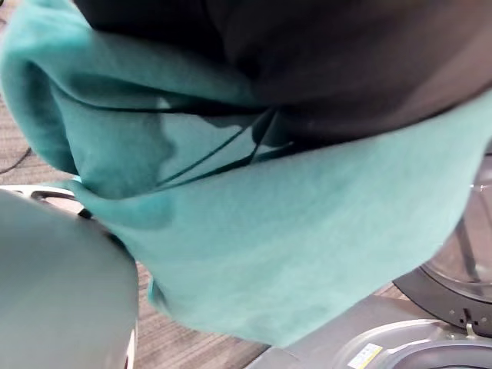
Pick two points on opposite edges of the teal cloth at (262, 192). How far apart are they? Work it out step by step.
True size: about 15.9 cm
Endpoints: (30, 143), (448, 233)
Size in pixels = sqrt((448 - 30)^2 + (233 - 143)^2) = 428 px
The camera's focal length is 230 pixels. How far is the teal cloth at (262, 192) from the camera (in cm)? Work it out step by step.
Distance = focal length * true size / size in pixels = 230 * 15.9 / 428 = 8.5 cm
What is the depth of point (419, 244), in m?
0.094
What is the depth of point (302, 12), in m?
0.052
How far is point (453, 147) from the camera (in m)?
0.070
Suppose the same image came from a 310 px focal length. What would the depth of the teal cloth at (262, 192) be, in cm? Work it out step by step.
Distance = focal length * true size / size in pixels = 310 * 15.9 / 428 = 11.5 cm
